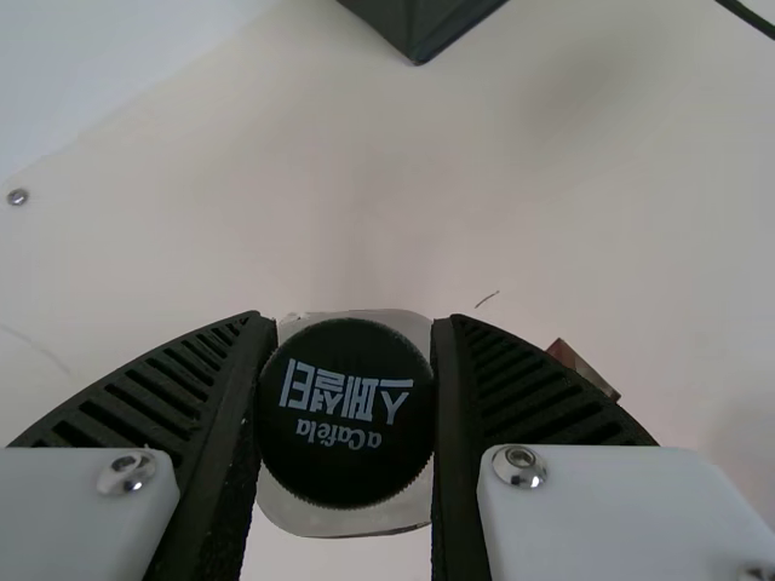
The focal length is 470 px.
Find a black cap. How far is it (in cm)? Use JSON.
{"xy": [345, 396], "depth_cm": 9.8}
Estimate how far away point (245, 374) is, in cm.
9.8
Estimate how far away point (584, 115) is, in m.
0.409
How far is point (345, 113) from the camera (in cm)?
39.5
